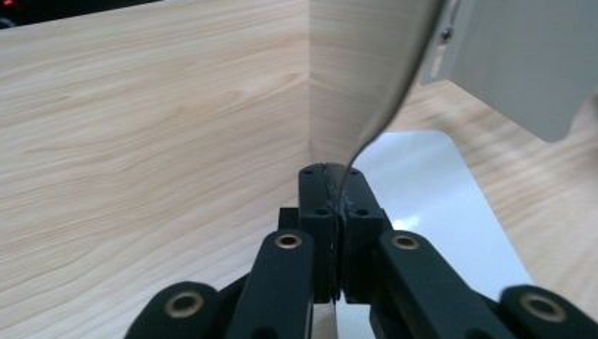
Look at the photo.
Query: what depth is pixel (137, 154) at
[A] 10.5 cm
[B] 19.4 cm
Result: [B]
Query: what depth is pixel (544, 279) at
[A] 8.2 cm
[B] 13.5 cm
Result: [B]
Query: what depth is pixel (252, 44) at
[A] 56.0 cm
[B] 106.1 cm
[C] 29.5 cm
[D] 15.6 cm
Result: [C]
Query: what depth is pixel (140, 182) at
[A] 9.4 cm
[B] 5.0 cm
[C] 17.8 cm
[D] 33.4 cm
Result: [C]
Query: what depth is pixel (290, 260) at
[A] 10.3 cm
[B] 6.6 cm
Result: [B]
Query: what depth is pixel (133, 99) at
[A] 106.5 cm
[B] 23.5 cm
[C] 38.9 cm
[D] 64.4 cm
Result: [B]
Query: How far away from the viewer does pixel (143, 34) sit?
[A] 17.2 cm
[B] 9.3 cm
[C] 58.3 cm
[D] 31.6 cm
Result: [D]
